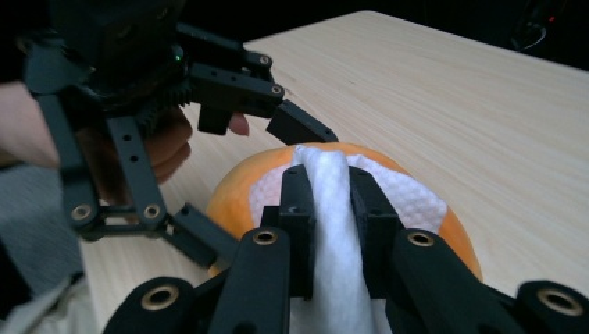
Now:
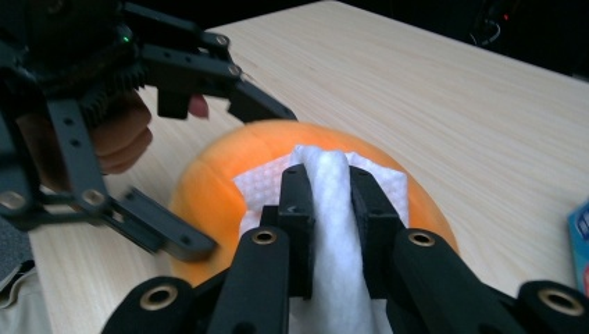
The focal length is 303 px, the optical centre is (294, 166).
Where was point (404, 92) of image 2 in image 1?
[451, 106]
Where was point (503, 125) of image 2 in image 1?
[566, 143]
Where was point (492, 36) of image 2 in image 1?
[536, 41]
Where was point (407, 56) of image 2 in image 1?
[451, 67]
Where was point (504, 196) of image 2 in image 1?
[575, 224]
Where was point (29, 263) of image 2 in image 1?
[80, 276]
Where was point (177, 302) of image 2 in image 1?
on the gripper
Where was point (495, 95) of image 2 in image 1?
[553, 108]
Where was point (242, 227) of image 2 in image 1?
hidden
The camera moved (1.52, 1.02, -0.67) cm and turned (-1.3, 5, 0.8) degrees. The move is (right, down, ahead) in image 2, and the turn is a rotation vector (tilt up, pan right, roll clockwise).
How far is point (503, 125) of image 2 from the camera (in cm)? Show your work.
Same point in image 1: (566, 143)
Lens distortion: small
Corrected for the turn = (566, 143) rotated by (1.3, -5, -0.8) degrees = (522, 135)
Shift in x = 522 − 503 = 19 px
Pixels from centre = 522 − 294 = 228 px
Depth = (focal length × move right − pixels from centre × move ahead) ÷ shift = (303 × 1.52 − 228 × (-0.67)) ÷ 19 = (460.56 − (-152.76)) ÷ 19 = 613.32 ÷ 19 = 32.3 cm
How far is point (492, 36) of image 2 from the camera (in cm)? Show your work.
Same point in image 1: (536, 41)
Lens distortion: small
Corrected for the turn = (536, 41) rotated by (1.3, -5, -0.8) degrees = (496, 38)
Shift in x = 496 − 492 = 4 px, too small to triangulate
Depth ≈ 148.9 cm
